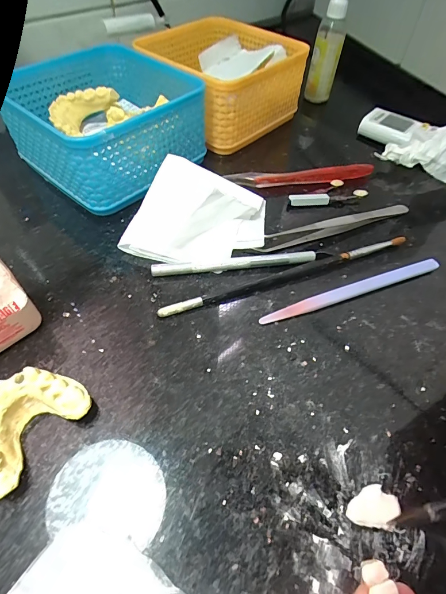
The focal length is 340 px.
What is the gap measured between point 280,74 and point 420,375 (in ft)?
0.919

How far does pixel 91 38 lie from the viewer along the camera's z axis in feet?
1.216

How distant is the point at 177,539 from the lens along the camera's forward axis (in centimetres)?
14.7

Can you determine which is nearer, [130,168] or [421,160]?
[130,168]

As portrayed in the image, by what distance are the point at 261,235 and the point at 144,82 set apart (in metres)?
0.202

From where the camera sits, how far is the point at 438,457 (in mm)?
170

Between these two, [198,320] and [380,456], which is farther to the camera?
[198,320]

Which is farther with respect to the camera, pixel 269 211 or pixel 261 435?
pixel 269 211

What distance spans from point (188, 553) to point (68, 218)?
23.3 centimetres

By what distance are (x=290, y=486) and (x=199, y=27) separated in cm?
41.4

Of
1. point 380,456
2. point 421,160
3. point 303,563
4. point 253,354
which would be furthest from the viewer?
point 421,160

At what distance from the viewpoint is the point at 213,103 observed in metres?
0.288

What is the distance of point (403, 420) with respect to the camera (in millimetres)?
180

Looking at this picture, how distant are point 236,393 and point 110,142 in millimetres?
185

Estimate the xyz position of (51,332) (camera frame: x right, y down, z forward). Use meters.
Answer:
(-0.104, 0.021, 0.205)

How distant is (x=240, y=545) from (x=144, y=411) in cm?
7.5

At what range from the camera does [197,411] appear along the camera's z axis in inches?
7.08

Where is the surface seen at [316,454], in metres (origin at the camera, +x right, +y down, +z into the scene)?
(0.047, 0.079, 0.169)

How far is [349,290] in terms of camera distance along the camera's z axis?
0.752ft

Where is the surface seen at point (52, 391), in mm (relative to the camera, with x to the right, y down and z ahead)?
(-83, 46, 165)

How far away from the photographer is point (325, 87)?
1.374 feet

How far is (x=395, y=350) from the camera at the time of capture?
0.673 feet

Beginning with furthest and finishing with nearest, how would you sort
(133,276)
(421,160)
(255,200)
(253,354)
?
(421,160) → (255,200) → (133,276) → (253,354)
